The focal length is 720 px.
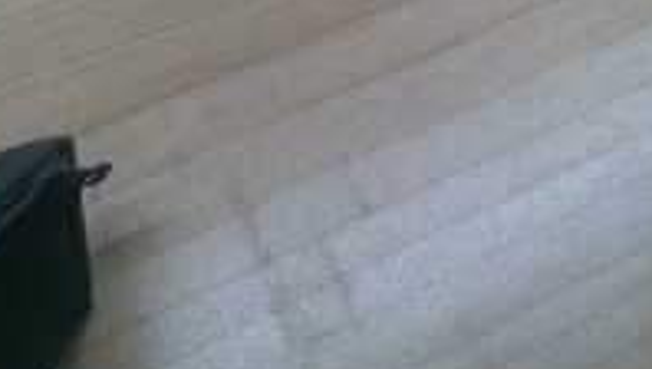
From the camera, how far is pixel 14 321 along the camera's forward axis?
0.074m

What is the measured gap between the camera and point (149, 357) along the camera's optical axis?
9.9cm

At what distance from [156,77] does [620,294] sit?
0.253 feet

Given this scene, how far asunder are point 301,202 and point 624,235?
4.7 centimetres

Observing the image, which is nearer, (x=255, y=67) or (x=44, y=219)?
(x=44, y=219)

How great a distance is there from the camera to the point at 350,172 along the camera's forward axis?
0.354ft

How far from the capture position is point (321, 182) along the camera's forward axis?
10.7cm

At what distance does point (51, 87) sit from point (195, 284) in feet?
0.136

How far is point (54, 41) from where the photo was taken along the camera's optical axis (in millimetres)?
118

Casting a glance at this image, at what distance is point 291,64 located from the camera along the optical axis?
11.5cm

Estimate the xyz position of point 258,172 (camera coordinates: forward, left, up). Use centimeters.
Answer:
(10.8, 1.0, 0.2)

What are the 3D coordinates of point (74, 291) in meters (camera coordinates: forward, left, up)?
(0.089, 0.031, -0.013)

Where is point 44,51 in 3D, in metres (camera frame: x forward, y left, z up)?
(0.117, 0.046, 0.022)

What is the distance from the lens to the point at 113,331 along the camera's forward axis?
100 mm

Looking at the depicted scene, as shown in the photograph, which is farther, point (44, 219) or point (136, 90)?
point (136, 90)

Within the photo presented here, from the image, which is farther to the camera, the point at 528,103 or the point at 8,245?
the point at 528,103

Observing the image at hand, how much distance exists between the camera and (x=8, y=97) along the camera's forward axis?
0.114 meters

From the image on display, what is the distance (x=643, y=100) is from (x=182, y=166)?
73 mm

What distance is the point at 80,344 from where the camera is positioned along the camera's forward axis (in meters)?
0.100

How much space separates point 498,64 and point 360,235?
0.037 metres
